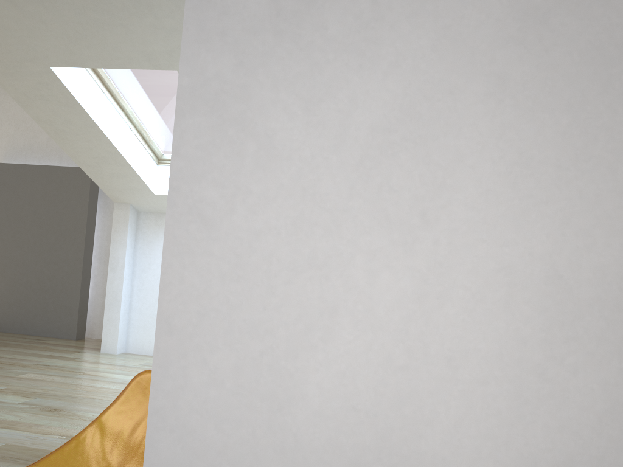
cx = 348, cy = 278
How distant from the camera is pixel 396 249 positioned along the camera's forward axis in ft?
0.86

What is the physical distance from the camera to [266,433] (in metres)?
0.27

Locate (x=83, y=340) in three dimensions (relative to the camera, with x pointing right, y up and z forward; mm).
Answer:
(-3454, -807, 7031)

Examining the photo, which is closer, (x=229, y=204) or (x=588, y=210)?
(x=588, y=210)

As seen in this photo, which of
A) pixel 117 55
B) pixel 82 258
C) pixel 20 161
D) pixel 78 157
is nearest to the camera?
pixel 117 55

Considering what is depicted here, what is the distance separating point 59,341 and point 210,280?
24.3 feet

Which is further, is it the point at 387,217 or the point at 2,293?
the point at 2,293

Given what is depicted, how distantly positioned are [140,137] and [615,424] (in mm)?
5883

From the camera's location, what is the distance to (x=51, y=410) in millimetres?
3610

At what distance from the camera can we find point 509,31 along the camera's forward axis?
258mm

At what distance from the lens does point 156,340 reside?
0.28 metres

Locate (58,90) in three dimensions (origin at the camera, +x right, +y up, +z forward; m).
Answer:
(-2.38, 1.54, 4.42)

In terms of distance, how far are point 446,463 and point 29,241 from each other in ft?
26.5

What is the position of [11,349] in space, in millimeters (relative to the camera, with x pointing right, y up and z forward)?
(-3666, -772, 5862)

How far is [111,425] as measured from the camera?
1432 mm

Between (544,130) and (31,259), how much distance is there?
806 cm

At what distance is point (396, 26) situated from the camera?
10.5 inches

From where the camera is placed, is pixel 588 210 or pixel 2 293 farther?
pixel 2 293

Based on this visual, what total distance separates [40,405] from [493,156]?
4171 millimetres

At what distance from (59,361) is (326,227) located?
594 cm

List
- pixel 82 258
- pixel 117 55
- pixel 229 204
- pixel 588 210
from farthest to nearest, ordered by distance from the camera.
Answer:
pixel 82 258, pixel 117 55, pixel 229 204, pixel 588 210

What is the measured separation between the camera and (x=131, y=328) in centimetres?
628

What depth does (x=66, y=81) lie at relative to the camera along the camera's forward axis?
4.36 meters
